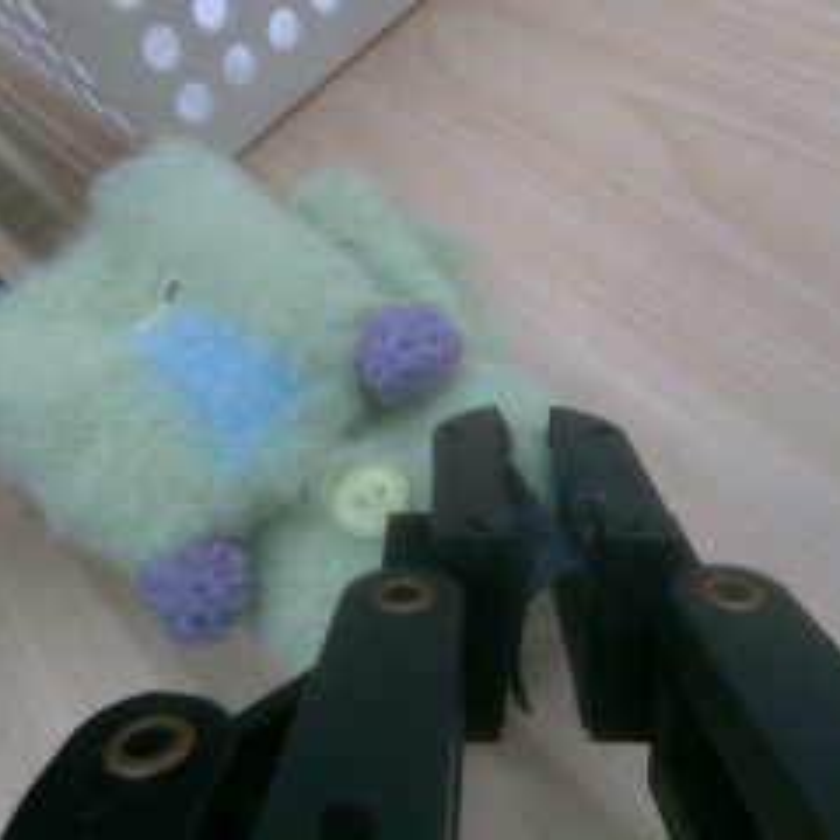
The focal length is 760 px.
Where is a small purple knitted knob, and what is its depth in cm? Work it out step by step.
Position in the image: (407, 351)
Endpoints: (369, 386), (438, 317)
Size in the image = sqrt((438 - 369)^2 + (386 - 317)^2) = 98 px
Actual size ≈ 1.2 cm
Depth = focal length * actual size / size in the image = 760 * 1.2 / 98 = 9.3 cm
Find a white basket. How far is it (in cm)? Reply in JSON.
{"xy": [197, 68], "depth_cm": 18.1}
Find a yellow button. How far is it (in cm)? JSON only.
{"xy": [372, 495], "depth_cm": 9.3}
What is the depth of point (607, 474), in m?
0.084
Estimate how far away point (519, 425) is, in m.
0.097
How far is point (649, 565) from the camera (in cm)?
7.3
